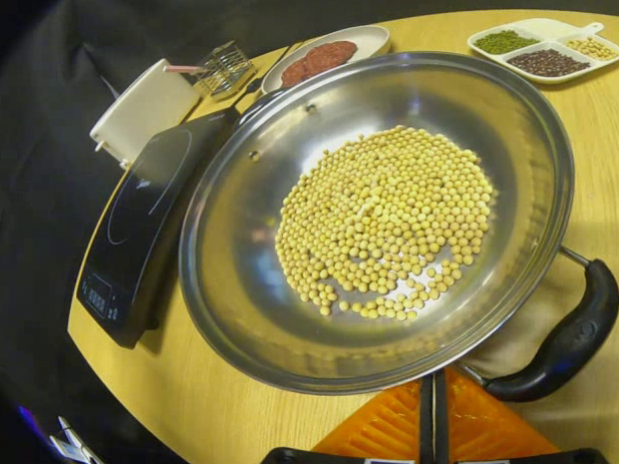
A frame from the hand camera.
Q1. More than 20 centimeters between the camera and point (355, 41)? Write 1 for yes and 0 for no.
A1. 1

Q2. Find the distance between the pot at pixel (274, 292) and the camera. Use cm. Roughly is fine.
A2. Looks like 23 centimeters.

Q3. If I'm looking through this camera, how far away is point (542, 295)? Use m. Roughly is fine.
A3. Roughly 0.14 meters from the viewpoint.

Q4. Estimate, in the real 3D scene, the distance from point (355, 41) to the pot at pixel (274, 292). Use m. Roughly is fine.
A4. About 0.45 meters apart.

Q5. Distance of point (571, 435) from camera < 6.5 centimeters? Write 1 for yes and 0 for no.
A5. 0

